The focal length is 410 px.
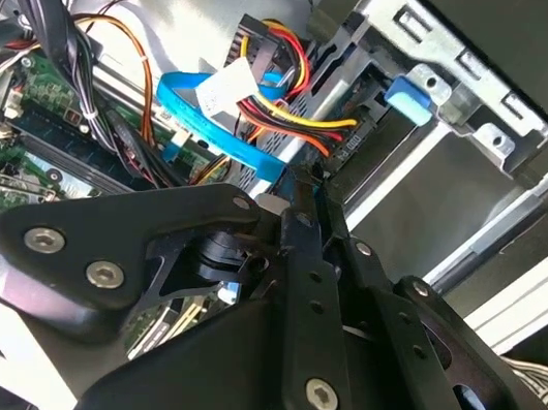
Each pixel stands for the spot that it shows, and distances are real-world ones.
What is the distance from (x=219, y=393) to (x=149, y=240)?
0.04m

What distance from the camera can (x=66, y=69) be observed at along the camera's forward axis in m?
0.21

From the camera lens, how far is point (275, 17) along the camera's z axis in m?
0.28

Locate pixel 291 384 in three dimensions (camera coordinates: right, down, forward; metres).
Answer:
(0.003, 0.027, 0.061)

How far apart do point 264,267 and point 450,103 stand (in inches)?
3.77

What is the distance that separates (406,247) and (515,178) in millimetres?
88

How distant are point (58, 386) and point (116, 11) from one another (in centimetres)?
26.8

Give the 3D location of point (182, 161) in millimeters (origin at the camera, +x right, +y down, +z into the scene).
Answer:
(-69, -32, 310)

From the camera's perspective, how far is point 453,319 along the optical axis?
0.355 ft

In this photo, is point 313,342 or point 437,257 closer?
point 313,342

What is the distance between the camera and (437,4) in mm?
114

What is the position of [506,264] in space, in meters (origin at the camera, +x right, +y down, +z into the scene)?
(0.093, 0.024, 0.161)

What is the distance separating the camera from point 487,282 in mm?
166

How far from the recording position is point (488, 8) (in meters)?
0.11

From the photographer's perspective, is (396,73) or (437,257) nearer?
(396,73)

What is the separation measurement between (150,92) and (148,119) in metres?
0.02

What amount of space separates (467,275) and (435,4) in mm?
105

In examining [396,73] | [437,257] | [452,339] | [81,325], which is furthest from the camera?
[437,257]

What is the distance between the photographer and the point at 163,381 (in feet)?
0.20

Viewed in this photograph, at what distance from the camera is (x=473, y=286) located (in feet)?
0.55

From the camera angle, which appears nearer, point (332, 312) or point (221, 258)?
point (332, 312)

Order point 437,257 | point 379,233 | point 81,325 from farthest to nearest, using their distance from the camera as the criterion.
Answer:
point 379,233, point 437,257, point 81,325

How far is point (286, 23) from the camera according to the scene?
27.7cm
